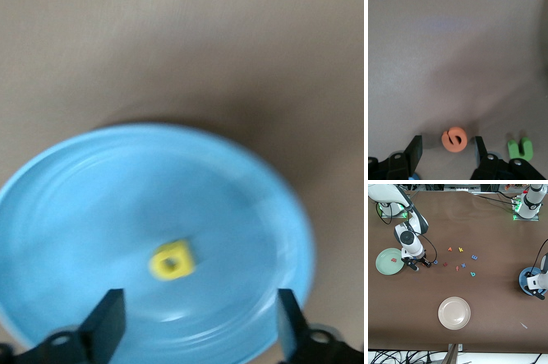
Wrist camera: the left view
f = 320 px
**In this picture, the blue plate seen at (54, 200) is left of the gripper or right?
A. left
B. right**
A

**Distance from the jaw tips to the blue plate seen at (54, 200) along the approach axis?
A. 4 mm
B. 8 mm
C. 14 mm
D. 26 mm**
D

